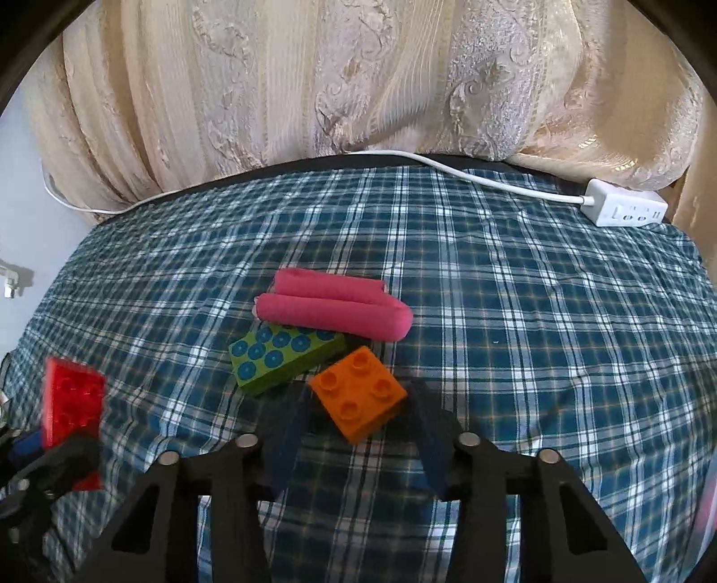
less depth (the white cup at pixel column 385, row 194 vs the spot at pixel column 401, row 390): Not in view
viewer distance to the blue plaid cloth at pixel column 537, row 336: 0.137 meters
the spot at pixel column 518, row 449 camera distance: 0.102 meters
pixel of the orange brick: column 358, row 392
